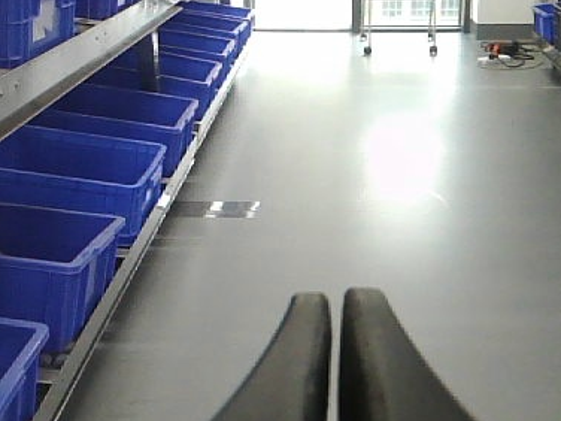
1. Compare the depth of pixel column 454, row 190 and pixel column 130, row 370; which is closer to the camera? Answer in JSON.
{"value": "pixel column 130, row 370"}
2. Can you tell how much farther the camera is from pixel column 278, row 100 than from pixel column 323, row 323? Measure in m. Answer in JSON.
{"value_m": 3.78}
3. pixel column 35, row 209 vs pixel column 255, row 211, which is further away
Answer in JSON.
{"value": "pixel column 255, row 211"}
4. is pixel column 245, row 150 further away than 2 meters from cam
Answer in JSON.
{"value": true}
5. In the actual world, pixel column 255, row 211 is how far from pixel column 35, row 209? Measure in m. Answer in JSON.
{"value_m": 1.02}
